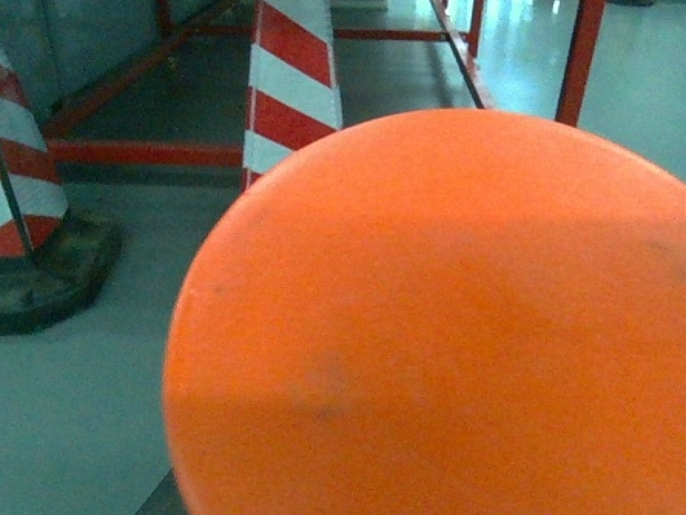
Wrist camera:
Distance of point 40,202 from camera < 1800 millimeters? yes
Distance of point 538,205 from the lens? Point 538,205 sits 78 millimeters from the camera.
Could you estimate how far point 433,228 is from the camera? From the lens, point 433,228 is about 77 millimeters away.
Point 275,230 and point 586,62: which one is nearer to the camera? Between point 586,62 and point 275,230, the nearer to the camera turns out to be point 275,230.
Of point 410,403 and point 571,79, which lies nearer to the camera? In the depth comparison of point 410,403 and point 571,79, the closer one is point 410,403.
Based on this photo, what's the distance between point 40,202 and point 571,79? The distance of point 40,202 from point 571,79 is about 1044 millimeters.
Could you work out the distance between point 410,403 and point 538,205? Point 538,205 lies at a distance from point 410,403 of about 30 millimeters.
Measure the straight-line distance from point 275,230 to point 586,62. The segment joining point 275,230 and point 586,62 has a length of 1325 millimeters.
